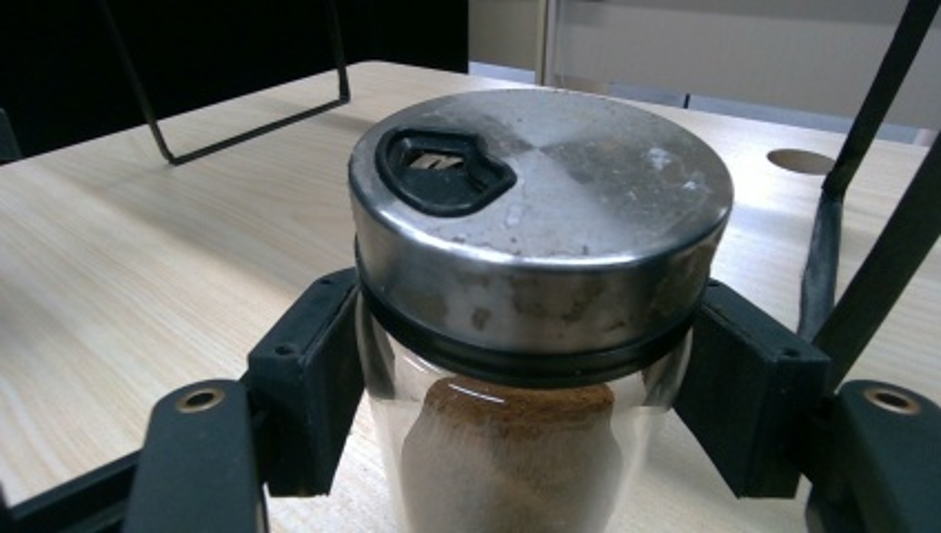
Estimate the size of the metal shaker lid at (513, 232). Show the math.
True span ~ 4.1 cm
Endpoints: (358, 232), (720, 232)
Apparent span = 720 - 358 = 362 px
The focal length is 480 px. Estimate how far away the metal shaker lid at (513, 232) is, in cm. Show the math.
Depth = focal length * true span / apparent span = 480 * 4.1 / 362 = 5.4 cm
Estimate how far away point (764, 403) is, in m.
0.07
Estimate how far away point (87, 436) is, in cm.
18.5
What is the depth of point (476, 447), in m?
0.06
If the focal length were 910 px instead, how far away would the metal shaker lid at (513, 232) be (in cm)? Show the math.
Depth = focal length * true span / apparent span = 910 * 4.1 / 362 = 10.3 cm
